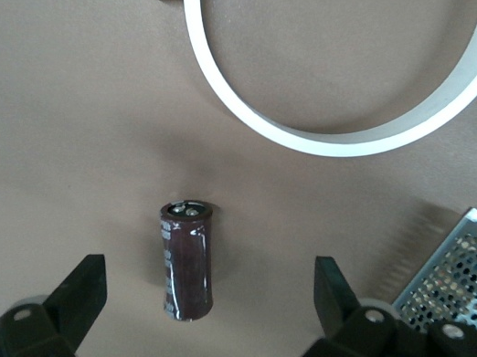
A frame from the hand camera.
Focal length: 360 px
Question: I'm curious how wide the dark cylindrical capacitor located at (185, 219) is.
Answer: around 0.025 m

